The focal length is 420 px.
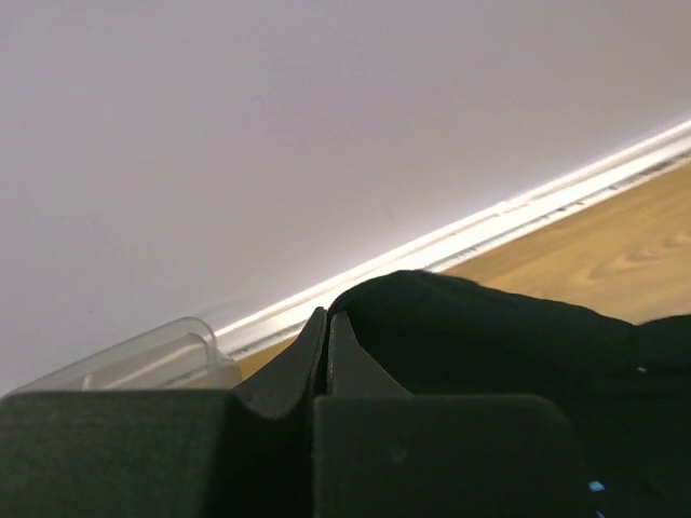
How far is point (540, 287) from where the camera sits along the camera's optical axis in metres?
0.388

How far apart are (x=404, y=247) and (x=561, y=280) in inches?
6.23

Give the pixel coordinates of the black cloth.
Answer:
(475, 325)

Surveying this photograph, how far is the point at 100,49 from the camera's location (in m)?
0.221

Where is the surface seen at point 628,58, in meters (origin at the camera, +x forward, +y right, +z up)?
(0.325, 0.218, 0.161)

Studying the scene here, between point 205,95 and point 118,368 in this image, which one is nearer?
point 205,95

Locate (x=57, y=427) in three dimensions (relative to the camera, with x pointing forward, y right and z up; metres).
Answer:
(0.032, -0.023, -0.013)

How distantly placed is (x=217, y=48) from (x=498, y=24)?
179mm

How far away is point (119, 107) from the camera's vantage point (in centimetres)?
25.0

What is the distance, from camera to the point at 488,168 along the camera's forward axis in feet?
1.288

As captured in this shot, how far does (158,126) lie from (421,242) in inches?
11.14

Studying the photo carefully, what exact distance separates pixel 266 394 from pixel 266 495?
2.4 cm

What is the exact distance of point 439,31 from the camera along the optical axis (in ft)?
0.874

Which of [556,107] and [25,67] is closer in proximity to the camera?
[25,67]

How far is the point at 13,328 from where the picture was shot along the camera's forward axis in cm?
40.4

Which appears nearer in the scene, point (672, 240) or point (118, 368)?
point (672, 240)

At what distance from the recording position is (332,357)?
0.319 feet

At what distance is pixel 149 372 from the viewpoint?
52.1 cm
